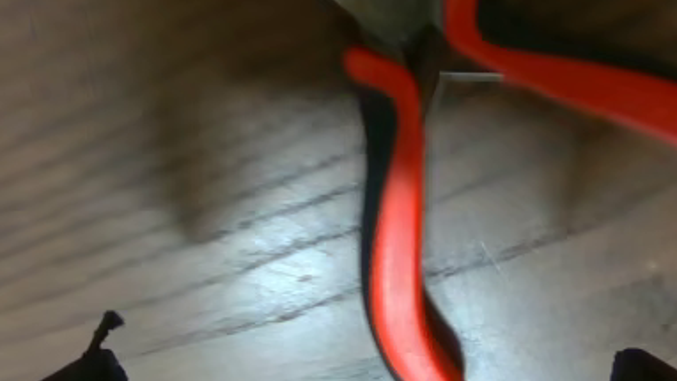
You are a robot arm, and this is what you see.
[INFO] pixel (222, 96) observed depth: 10.7 centimetres.
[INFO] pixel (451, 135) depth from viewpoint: 10.6 centimetres.
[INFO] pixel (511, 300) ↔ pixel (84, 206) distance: 8.9 centimetres.
